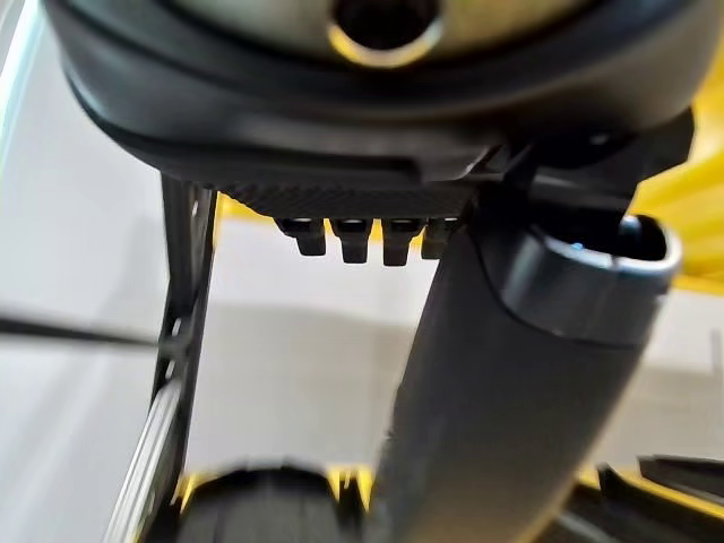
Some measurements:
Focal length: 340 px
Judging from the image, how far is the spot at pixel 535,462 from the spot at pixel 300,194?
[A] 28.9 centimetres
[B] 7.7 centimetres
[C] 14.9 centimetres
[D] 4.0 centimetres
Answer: [B] 7.7 centimetres
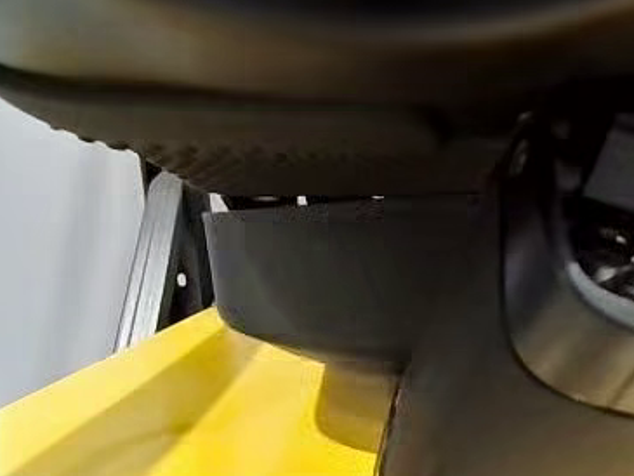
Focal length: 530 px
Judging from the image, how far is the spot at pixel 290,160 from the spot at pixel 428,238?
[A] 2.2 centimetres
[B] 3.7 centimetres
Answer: [A] 2.2 centimetres
